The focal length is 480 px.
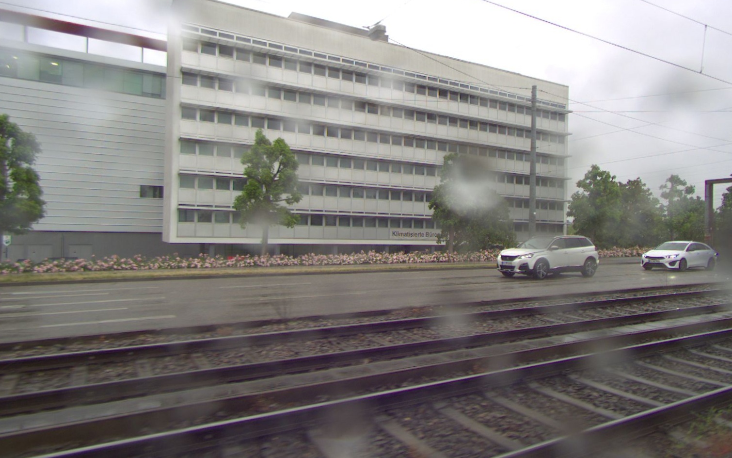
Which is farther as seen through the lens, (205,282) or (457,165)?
(457,165)

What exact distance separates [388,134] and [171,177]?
2652cm

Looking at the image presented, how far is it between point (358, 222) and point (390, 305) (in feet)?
163

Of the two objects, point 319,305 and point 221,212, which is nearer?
point 319,305

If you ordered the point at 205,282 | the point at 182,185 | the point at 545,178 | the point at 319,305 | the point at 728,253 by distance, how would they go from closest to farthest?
1. the point at 319,305
2. the point at 205,282
3. the point at 728,253
4. the point at 182,185
5. the point at 545,178

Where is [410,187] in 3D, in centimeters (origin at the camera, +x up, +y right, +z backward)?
(523, 586, -6251)

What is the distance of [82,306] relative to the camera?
9.99 m

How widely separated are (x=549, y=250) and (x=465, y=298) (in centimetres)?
910

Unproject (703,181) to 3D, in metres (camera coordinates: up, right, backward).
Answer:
(3.67, 26.89, -37.67)

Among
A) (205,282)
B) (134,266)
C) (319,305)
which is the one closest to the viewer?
(319,305)

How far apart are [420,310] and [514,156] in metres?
67.1

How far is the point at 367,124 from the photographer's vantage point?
59.3m

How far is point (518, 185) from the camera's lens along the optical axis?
7168 centimetres

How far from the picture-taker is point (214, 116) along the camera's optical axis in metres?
50.6

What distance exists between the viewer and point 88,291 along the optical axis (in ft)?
39.5

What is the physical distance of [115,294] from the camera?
11650mm

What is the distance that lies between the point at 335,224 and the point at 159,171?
25.6 metres

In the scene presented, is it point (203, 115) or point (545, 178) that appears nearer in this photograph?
point (203, 115)

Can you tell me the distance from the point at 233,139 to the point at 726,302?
157 feet

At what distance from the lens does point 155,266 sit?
62.7 ft

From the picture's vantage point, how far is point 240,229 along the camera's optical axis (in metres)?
52.1

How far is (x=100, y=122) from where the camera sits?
60508mm

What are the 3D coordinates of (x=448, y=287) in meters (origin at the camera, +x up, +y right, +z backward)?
(-1.54, 2.26, -13.13)
